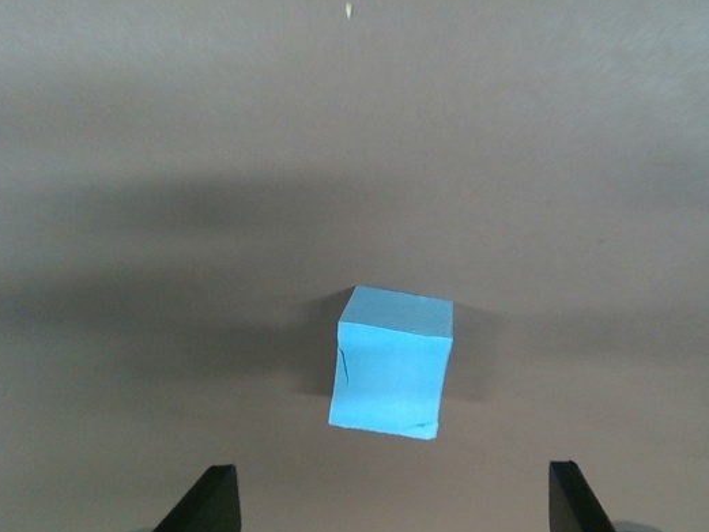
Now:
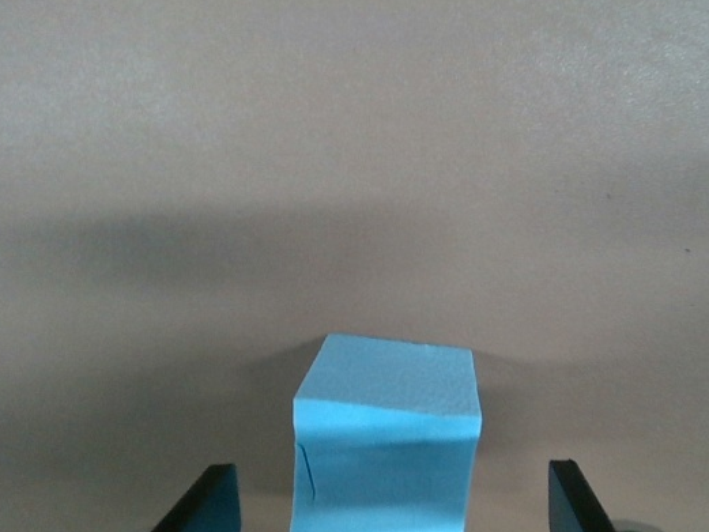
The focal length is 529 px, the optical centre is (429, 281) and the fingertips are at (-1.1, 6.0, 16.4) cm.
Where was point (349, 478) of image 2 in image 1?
[372, 370]
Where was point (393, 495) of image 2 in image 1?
[396, 379]
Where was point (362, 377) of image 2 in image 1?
[380, 312]
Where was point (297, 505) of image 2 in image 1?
[336, 388]
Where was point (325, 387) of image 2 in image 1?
[357, 316]
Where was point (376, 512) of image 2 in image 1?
[386, 389]
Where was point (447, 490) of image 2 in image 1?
[429, 382]
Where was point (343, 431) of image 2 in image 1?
[368, 343]
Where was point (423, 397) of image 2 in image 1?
[418, 326]
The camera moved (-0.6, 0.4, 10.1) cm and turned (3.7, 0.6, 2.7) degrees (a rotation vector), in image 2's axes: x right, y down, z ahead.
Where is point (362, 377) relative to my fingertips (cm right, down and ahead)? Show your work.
Match in image 1: (380, 312)
Lens distortion: small
With the camera's turn undone = (380, 312) rotated by (-3.7, -0.6, -2.7) degrees = (376, 349)
Shift in y = 349 - 377 = -28 px
Pixels from centre = 349 - 281 = 68 px
Depth = (focal length * move down - pixels from centre * move ahead) / shift = (529 * 0.4 - 68 * 10.1) / (-28) = (211.6 - 686.8) / (-28) = -475.2 / (-28) = 17.0 cm
Right of the camera = (x - centre x) * depth / focal length = (362 - 429) * 17.0 / 529 = -2.2 cm
Down from the camera = (y - centre y) * depth / focal length = (377 - 281) * 17.0 / 529 = 3.1 cm
From the fingertips = (right, down, depth) - fingertips = (-2.2, 3.1, 17.0) - (-1.1, 6.0, 16.4) = (-1.1, -2.9, 0.6) cm
Between the fingers? no
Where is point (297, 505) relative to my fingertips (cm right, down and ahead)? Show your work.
Match in image 1: (336, 388)
Lens distortion: small
With the camera's turn undone = (336, 388) rotated by (-3.7, -0.6, -2.7) degrees = (335, 429)
Shift in y = 429 - 505 = -76 px
Pixels from centre = 429 - 281 = 148 px
Depth = (focal length * move down - pixels from centre * move ahead) / shift = (529 * 0.4 - 148 * 10.1) / (-76) = (211.6 - 1494.8) / (-76) = -1283.2 / (-76) = 16.9 cm
Right of the camera = (x - centre x) * depth / focal length = (297 - 429) * 16.9 / 529 = -4.2 cm
Down from the camera = (y - centre y) * depth / focal length = (505 - 281) * 16.9 / 529 = 7.2 cm
From the fingertips = (right, down, depth) - fingertips = (-4.2, 7.2, 16.9) - (-1.1, 6.0, 16.4) = (-3.1, 1.2, 0.5) cm
Between the fingers? maybe
